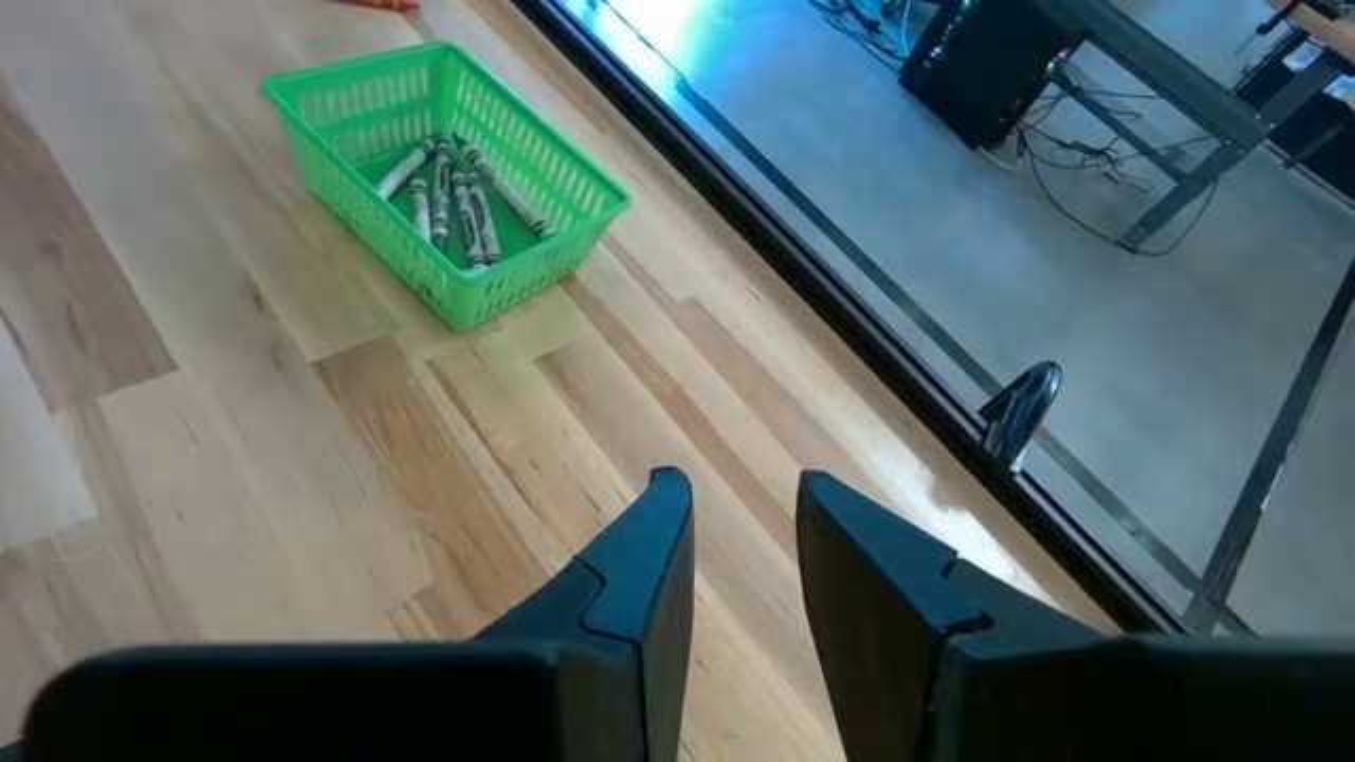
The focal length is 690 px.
Input: Sliding the crayon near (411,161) straight sideways out of the frame, which way is the longer trip, left or right?
Output: right
Input: Swinging the camera left or right: which one points it more away from the green basket near (369,104)?
Output: right
Input: Is the green basket near (369,104) lost if only the left half of the frame is kept?
Output: no
